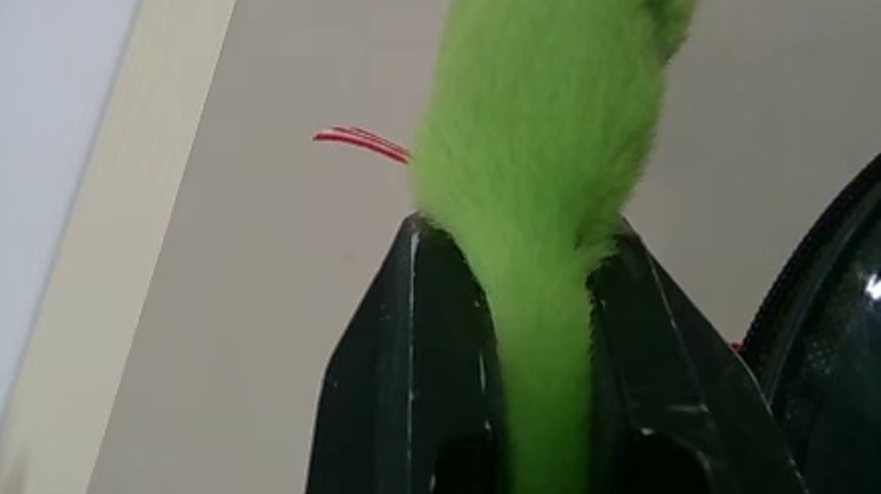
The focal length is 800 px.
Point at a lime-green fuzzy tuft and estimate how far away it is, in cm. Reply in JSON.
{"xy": [567, 53], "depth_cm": 7.4}
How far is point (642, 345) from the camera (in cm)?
6.5
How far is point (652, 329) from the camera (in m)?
0.066
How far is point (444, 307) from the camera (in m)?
0.068
